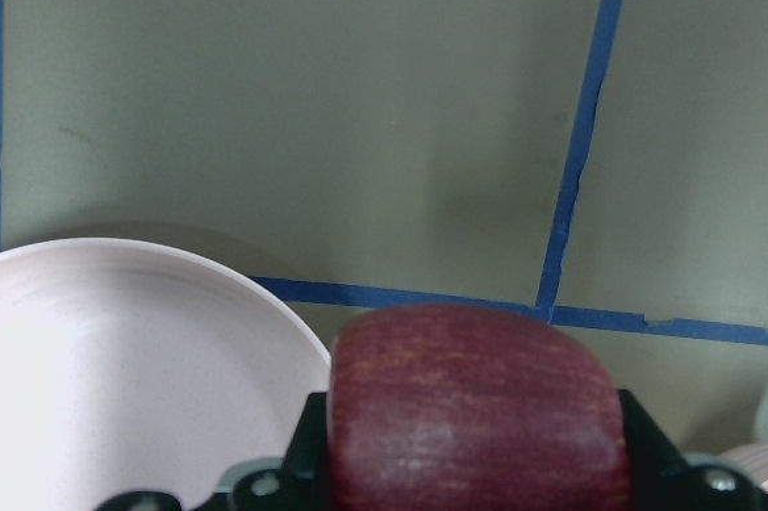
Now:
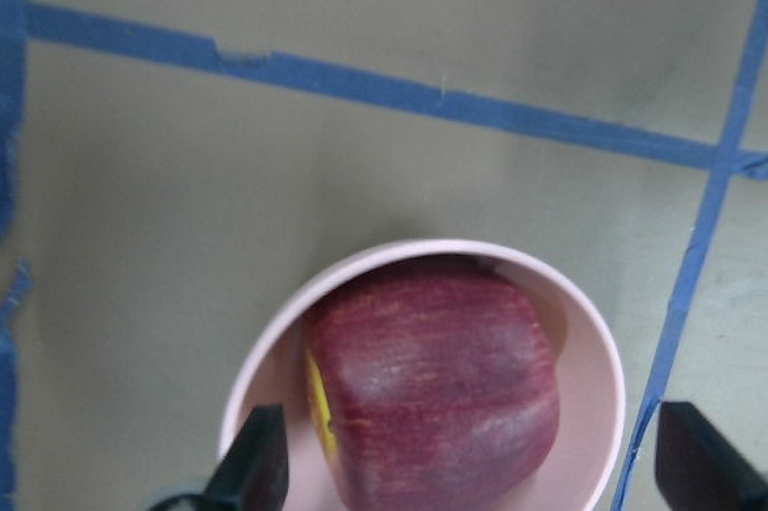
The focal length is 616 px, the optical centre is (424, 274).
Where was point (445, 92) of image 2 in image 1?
[767, 330]
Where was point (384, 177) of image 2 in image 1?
[727, 383]
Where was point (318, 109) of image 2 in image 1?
[695, 347]
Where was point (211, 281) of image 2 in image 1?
hidden
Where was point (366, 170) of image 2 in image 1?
[717, 379]
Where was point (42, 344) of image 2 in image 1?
hidden
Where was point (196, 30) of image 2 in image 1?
[636, 311]
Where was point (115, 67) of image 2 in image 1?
[591, 335]
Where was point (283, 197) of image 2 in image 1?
[668, 398]
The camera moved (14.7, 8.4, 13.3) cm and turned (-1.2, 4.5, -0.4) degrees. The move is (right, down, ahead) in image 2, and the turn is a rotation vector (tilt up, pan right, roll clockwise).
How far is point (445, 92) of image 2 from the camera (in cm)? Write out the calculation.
In image 1: (767, 330)
Lens distortion: small
Without the rotation = (767, 330) rotated by (1.2, -4.5, 0.4) degrees = (705, 317)
Parallax in x = 705 - 445 = 260 px
Pixels from centre = 705 - 424 = 281 px
Depth = (focal length · move right - pixels from centre · move ahead) / parallax = (616 · 14.7 - 281 · 13.3) / 260 = (9055.2 - 3737.3) / 260 = 5317.9 / 260 = 20.5 cm
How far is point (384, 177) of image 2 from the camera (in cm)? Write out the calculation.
In image 1: (727, 383)
Lens distortion: small
Without the rotation = (727, 383) rotated by (1.2, -4.5, 0.4) degrees = (667, 368)
Parallax in x = 667 - 384 = 283 px
Pixels from centre = 667 - 424 = 243 px
Depth = (focal length · move right - pixels from centre · move ahead) / parallax = (616 · 14.7 - 243 · 13.3) / 283 = (9055.2 - 3231.9) / 283 = 5823.3 / 283 = 20.6 cm
